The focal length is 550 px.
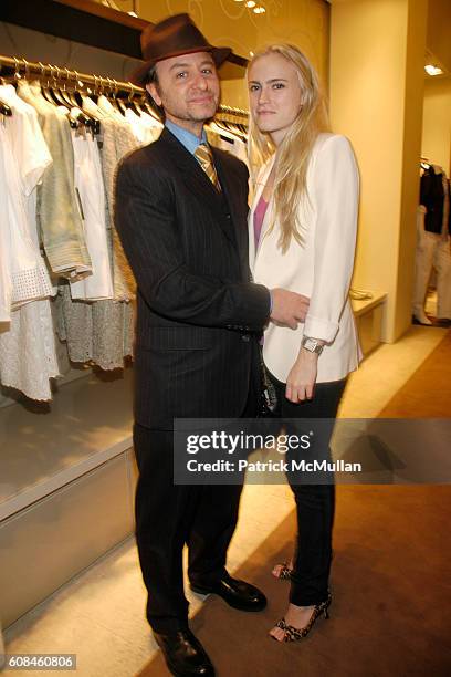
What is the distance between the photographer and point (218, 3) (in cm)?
296

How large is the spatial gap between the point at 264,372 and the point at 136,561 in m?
0.94

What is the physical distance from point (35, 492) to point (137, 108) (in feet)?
4.48

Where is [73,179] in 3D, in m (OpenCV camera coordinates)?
(-0.46, -0.48, 1.67)

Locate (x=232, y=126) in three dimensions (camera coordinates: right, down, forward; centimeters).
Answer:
(3, -102, 264)

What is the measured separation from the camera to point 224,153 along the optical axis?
1446 millimetres

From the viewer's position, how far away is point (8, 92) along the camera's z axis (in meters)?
1.55

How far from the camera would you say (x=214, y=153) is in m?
1.38

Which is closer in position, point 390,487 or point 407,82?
point 390,487

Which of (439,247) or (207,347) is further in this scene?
(439,247)

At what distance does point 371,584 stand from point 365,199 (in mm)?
3123

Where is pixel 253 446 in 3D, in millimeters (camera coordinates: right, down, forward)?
(80, 305, 1553)

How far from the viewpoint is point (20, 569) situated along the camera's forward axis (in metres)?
1.62

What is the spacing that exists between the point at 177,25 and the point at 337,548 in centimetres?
168

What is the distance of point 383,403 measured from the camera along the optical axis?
3176mm

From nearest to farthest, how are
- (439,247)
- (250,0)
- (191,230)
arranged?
(191,230), (250,0), (439,247)

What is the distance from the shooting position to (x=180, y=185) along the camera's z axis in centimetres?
118

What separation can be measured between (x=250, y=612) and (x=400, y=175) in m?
3.34

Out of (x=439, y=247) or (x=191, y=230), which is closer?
(x=191, y=230)

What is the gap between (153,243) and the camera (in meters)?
1.14

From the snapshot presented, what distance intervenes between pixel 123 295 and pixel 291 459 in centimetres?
83

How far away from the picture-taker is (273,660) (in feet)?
4.82

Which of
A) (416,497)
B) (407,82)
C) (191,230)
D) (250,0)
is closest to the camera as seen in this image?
(191,230)
